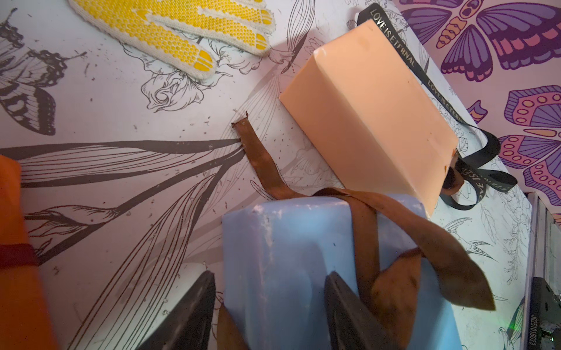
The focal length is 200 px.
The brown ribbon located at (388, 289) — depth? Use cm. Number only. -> 9.6
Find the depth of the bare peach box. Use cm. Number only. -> 16.9
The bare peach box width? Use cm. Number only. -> 16.7
